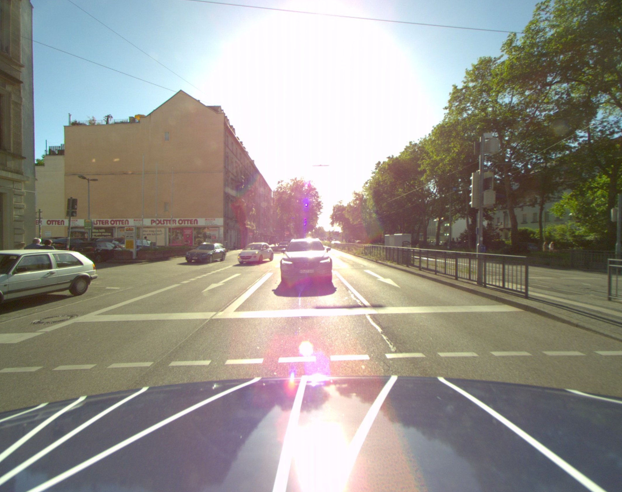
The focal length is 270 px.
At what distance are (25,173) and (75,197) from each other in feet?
120

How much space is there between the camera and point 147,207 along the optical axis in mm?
37280

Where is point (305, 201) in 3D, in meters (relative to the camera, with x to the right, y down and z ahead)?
(-1.84, -11.96, 72.12)

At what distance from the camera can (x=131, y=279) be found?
12.0m

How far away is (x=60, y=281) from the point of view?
7355 millimetres

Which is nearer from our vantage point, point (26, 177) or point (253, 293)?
point (253, 293)

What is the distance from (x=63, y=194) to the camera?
38.7 meters

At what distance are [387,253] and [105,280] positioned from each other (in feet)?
48.4

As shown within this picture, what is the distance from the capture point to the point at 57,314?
6652 millimetres

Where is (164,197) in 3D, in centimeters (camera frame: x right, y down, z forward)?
(-2090, -689, 3702)

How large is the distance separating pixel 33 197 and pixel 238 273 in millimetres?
9027

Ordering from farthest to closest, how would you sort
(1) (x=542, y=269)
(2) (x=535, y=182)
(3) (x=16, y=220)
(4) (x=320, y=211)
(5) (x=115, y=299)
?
(4) (x=320, y=211) → (2) (x=535, y=182) → (1) (x=542, y=269) → (3) (x=16, y=220) → (5) (x=115, y=299)

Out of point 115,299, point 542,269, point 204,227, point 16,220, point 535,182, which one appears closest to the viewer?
point 115,299

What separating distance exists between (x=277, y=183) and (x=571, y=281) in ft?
232

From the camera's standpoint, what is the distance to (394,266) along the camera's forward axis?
14386 millimetres

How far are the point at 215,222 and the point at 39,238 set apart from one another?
25968mm

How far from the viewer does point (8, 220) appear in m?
9.79

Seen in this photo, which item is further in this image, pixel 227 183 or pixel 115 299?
pixel 227 183

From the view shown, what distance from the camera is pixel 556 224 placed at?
45315 mm

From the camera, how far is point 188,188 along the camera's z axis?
36.6m

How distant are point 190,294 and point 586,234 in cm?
5534

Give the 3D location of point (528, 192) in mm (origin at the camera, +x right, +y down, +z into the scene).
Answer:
(26389, -6580, 32993)

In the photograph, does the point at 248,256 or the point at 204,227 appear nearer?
the point at 248,256
